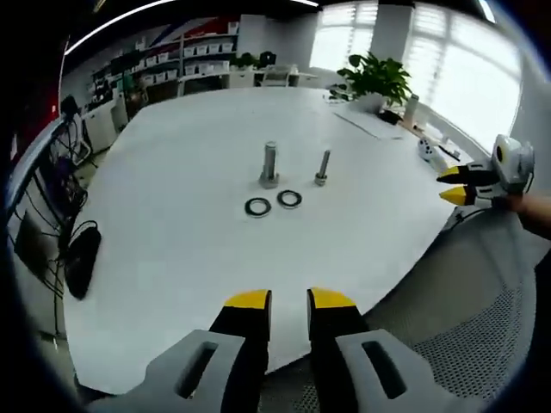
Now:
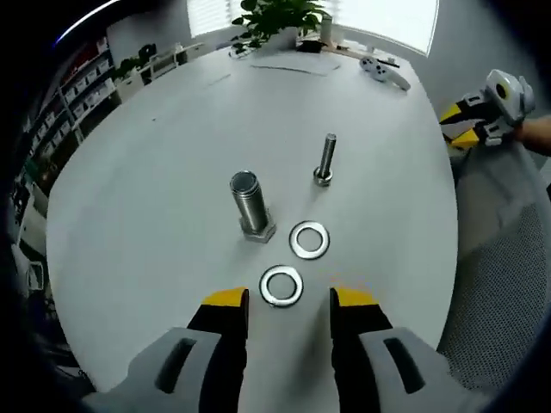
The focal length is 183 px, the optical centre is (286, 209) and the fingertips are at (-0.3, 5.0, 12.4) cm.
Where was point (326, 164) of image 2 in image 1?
[324, 169]
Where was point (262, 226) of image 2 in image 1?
[269, 177]
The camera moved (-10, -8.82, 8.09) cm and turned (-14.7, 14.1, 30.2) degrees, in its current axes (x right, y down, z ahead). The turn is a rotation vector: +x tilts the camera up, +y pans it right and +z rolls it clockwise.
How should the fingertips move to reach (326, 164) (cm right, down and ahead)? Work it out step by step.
In image 1: (324, 169)
Lens distortion: small
Corrected for the turn = (324, 169) rotated by (14.7, -14.1, -30.2) degrees = (241, 115)
Parallax in x = 241 − 326 = -85 px
Pixels from centre = 241 − 286 = -45 px
Depth = (focal length × move right − pixels from centre × move ahead) ÷ parallax = (183 × (-10) − (-45) × 8.09) ÷ (-85) = (-1830 − (-364.05)) ÷ (-85) = -1465.95 ÷ (-85) = 17.2 cm
Right of the camera ≈ 4.0 cm
Down from the camera ≈ -4.4 cm
Offset = (right, down, depth) − fingertips = (4.0, -4.4, 17.2) − (-0.3, 5.0, 12.4) = (4.3, -9.4, 4.8) cm
Between the fingers? no
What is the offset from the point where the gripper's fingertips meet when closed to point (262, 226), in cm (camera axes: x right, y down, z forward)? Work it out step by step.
In image 1: (269, 177)
Lens distortion: small
Corrected for the turn = (269, 177) rotated by (14.7, -14.1, -30.2) degrees = (191, 151)
Parallax in y = 151 − 226 = -75 px
Pixels from centre = 151 − 209 = -58 px
Depth = (focal length × move down − pixels from centre × move ahead) ÷ parallax = (183 × (-8.82) − (-58) × 8.09) ÷ (-75) = (-1614.06 − (-469.22)) ÷ (-75) = -1144.84 ÷ (-75) = 15.3 cm
Right of the camera = (x − centre x) × depth ÷ focal length = (262 − 286) × 15.3 ÷ 183 = -2.0 cm
Down from the camera = (y − centre y) × depth ÷ focal length = (226 − 209) × 15.3 ÷ 183 = 1.4 cm
Offset = (right, down, depth) − fingertips = (-2.0, 1.4, 15.3) − (-0.3, 5.0, 12.4) = (-1.7, -3.6, 2.9) cm
Between the fingers? no
